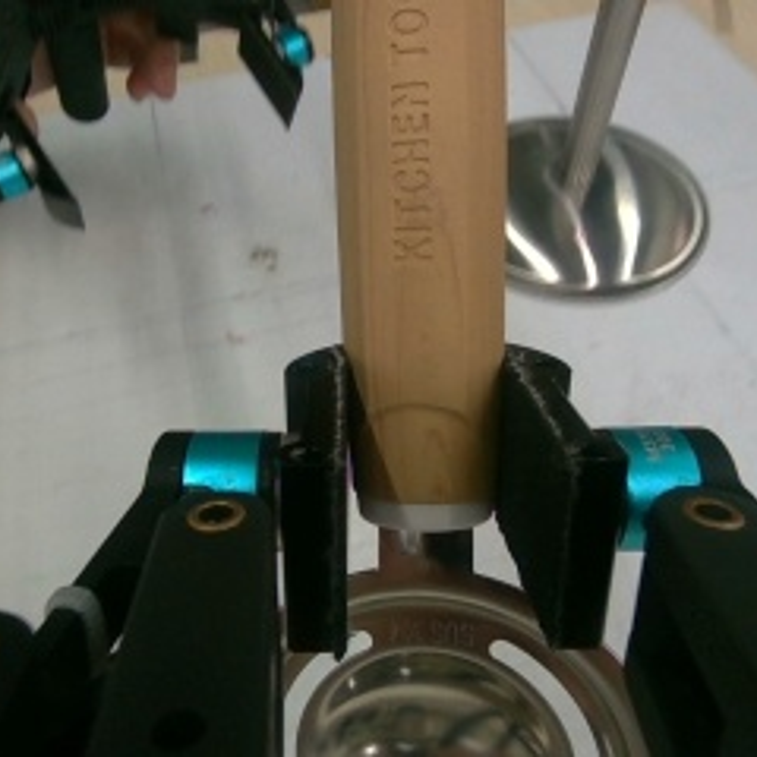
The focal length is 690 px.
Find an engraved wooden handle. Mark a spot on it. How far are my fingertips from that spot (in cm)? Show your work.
Where the fingertips would meet: pixel (403, 418), depth ≈ 11.2 cm
Engraved wooden handle: pixel (417, 48), depth ≈ 8.7 cm
Forward = object depth − fingertip depth = 8.7 − 11.2 = -2.5 cm
Right of the fingertips ≈ 0.0 cm
Down from the fingertips ≈ -4.9 cm
Straight-line distance = √(forward² + right² + down²) = √((-2.5)² + 0.0² + (-4.9)²) = 5.5 cm
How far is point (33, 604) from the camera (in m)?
0.264
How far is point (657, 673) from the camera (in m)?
0.067
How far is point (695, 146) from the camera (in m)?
0.400
